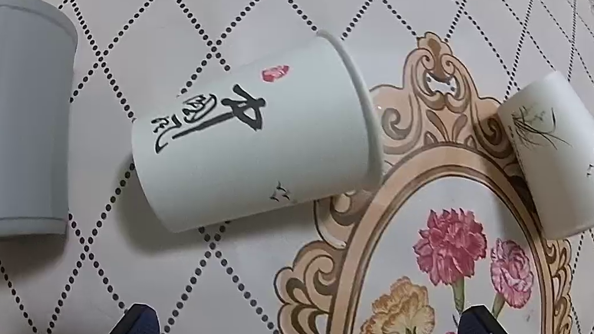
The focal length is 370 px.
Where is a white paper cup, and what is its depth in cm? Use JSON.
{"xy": [286, 129], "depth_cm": 12.3}
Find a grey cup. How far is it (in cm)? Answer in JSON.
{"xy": [4, 111], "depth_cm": 10.0}
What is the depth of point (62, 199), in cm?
13.5
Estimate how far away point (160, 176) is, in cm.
12.4
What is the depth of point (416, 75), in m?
0.205
